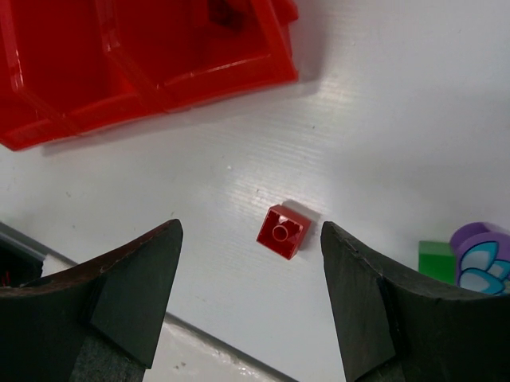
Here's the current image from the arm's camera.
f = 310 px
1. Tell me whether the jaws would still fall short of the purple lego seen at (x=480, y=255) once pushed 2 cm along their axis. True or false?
false
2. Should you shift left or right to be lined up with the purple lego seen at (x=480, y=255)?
right
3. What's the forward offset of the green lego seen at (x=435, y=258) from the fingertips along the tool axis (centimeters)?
1.8 cm
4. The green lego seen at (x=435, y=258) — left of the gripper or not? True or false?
false
